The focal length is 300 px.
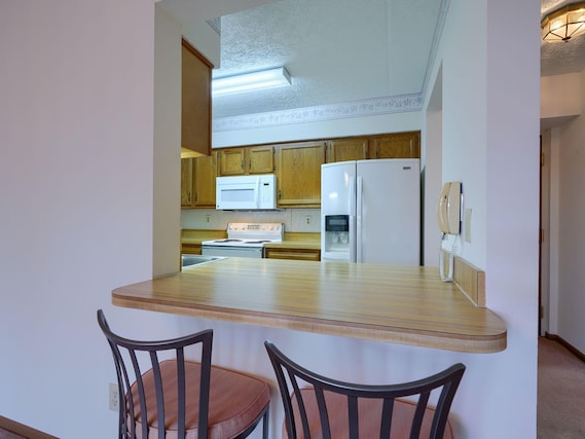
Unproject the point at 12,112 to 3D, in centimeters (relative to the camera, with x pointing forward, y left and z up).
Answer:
(160, 154, 59)

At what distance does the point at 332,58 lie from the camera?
2.46m

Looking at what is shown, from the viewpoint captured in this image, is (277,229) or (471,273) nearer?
(471,273)

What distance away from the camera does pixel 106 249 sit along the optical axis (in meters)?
1.38

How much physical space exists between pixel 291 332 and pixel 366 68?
241 cm

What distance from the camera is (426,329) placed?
0.70 m

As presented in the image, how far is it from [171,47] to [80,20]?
20.5 inches

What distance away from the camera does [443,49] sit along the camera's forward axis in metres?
1.69

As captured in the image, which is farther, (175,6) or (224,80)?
(224,80)

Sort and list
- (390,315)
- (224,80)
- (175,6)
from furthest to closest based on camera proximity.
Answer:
1. (224,80)
2. (175,6)
3. (390,315)

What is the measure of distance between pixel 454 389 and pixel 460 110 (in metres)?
1.04

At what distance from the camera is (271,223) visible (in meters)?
4.07

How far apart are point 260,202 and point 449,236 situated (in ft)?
8.58

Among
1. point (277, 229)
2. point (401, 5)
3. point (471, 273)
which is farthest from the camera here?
point (277, 229)

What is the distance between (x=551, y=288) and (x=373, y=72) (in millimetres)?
2847

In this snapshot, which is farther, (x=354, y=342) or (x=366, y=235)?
(x=366, y=235)

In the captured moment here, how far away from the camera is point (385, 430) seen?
23.7 inches

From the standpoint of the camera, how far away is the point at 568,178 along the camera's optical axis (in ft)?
9.84

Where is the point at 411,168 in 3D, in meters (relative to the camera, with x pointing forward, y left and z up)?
(2.87, -1.12, 0.48)

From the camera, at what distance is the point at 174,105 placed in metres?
1.37

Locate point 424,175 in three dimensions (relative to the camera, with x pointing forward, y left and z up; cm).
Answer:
(292, -125, 42)

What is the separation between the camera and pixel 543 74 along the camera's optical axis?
2818 millimetres

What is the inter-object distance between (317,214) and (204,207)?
155cm
